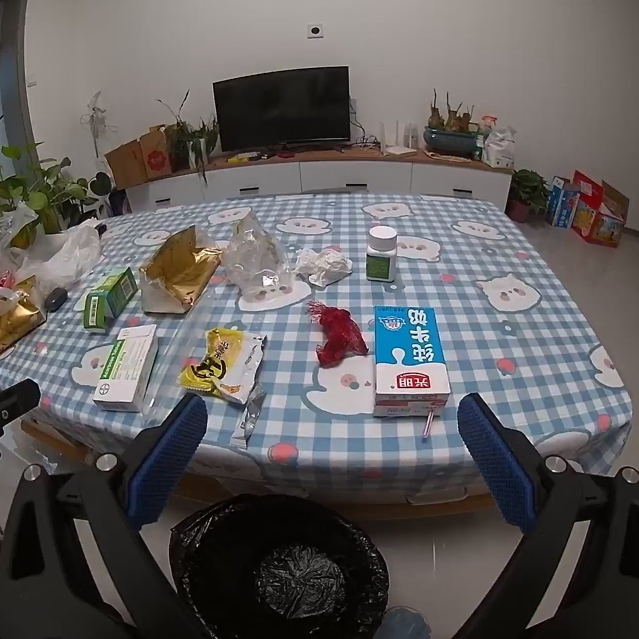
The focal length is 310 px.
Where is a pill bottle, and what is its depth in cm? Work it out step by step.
Location: (382, 238)
Edge pixels: (379, 280), (383, 225)
Apparent size = sqrt((383 - 379)^2 + (280 - 225)^2) = 55 px
Real size: about 7.5 cm
Depth = focal length * real size / apparent size = 310 * 7.5 / 55 = 42.3 cm
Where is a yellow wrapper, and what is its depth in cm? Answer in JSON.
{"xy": [182, 265], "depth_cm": 44.3}
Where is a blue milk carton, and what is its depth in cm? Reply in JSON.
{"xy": [410, 364], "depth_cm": 27.1}
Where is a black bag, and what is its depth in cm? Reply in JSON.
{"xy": [278, 566], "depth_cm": 47.9}
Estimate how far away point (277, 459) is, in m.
0.248
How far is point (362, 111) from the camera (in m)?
1.444
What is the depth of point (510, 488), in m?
0.061
